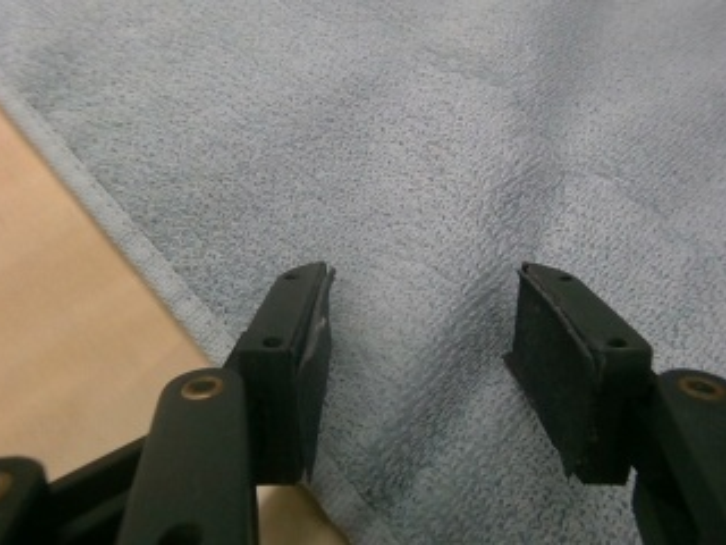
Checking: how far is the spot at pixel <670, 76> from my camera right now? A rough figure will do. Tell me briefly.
0.17 m from the camera.
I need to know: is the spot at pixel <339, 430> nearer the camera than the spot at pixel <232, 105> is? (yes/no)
Yes.
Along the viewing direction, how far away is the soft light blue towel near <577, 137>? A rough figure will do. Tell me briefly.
Looks like 0.15 m.
